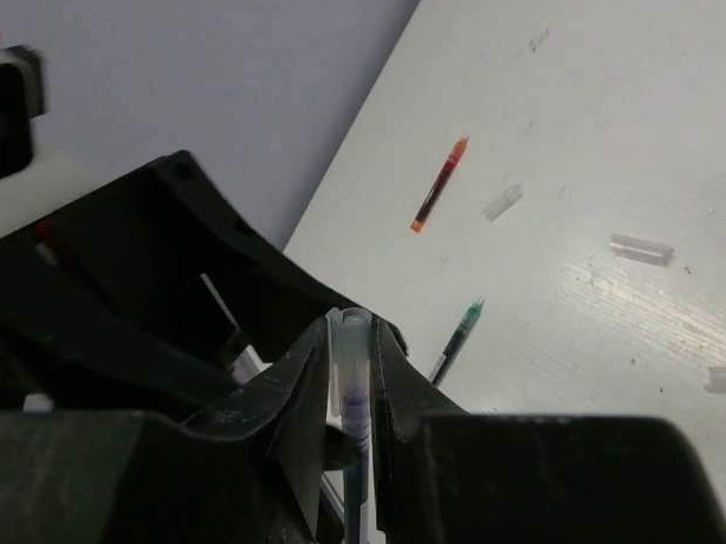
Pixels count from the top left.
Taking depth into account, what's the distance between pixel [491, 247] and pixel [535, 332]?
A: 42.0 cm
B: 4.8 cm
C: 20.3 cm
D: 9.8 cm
D: 9.8 cm
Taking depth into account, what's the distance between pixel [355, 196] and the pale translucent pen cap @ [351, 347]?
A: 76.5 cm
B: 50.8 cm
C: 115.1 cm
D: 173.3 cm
B: 50.8 cm
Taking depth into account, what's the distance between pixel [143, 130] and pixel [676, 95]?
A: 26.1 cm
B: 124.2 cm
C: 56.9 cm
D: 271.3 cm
C: 56.9 cm
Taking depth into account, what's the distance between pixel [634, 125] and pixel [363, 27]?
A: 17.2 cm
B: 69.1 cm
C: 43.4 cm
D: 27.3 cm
C: 43.4 cm
